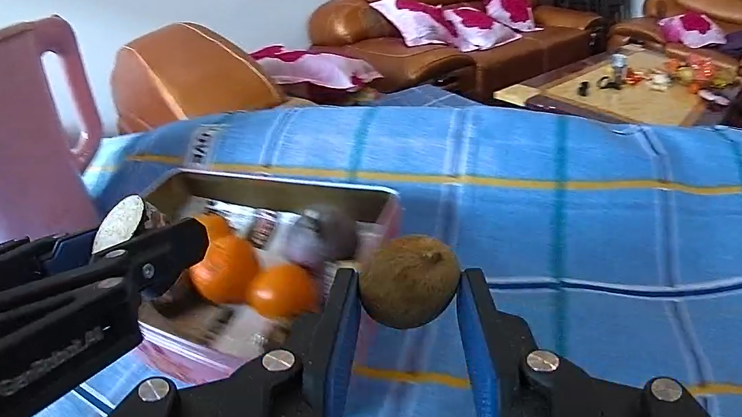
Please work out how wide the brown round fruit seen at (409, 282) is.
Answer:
2.9 cm
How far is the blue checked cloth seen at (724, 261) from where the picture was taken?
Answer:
22.4 cm
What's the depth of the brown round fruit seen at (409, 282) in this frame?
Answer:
11.1 cm
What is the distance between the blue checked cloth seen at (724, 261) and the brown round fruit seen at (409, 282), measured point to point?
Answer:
24.9 cm
